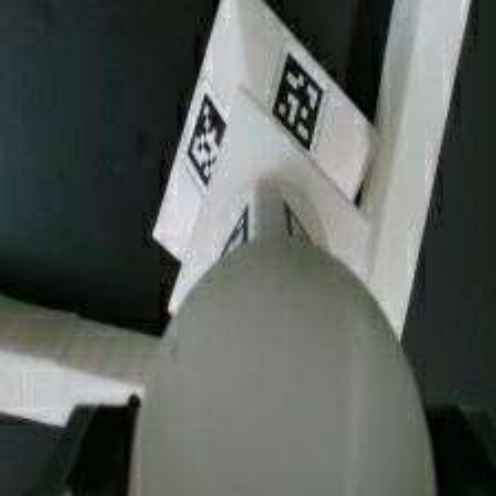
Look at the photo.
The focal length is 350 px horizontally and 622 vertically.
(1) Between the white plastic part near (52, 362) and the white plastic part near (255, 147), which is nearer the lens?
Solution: the white plastic part near (255, 147)
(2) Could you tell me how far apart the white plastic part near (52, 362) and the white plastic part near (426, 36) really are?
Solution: 195 millimetres
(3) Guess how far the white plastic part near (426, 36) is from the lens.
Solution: 149 millimetres
